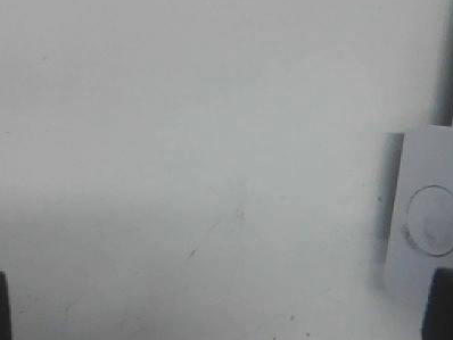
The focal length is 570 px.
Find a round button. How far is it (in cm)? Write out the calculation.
Pixel: (435, 220)
Edge pixels: (434, 185), (434, 256)
Span in the image = 256 - 185 = 71 px
Real span ≈ 3.7 cm
Depth = focal length * real span / span in the image = 570 * 3.7 / 71 = 29.7 cm
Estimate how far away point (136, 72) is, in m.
0.26
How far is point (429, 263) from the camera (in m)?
0.30
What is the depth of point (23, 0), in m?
0.23
